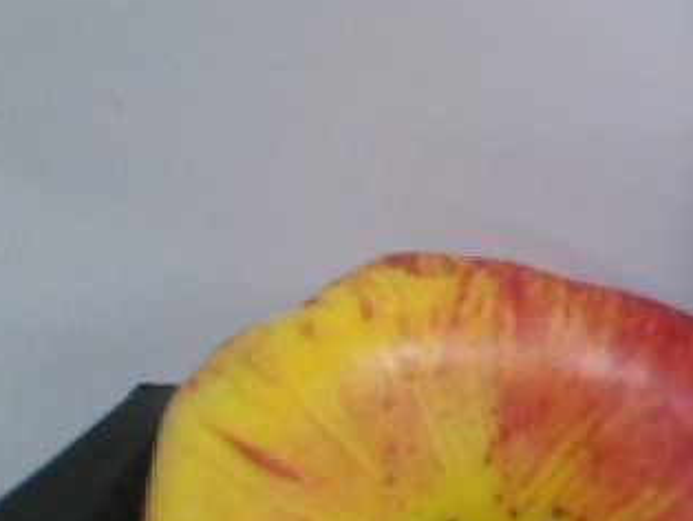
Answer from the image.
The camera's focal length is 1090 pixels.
Please estimate how far pixel (49,491) lies from pixel (473,519).
a) 36 millimetres
b) 65 millimetres
c) 11 millimetres
d) 20 millimetres
=> a
Quick one: depth of pixel (473,519)?
a) 53 millimetres
b) 92 millimetres
c) 30 millimetres
d) 17 millimetres
=> b
Next: pixel (49,491) or pixel (588,32), which is closer to the camera?
a) pixel (588,32)
b) pixel (49,491)
=> b
What's the distance from my viewpoint to pixel (484,400)?
a) 429 millimetres
b) 256 millimetres
c) 91 millimetres
d) 153 millimetres
=> c
What distance is there between pixel (539,67) and pixel (619,508)?
a) 21 millimetres
b) 64 millimetres
c) 36 millimetres
=> b
Can you estimate how far pixel (588,32) is from pixel (292,511)?
a) 135 millimetres
b) 72 millimetres
c) 469 millimetres
d) 252 millimetres
=> b
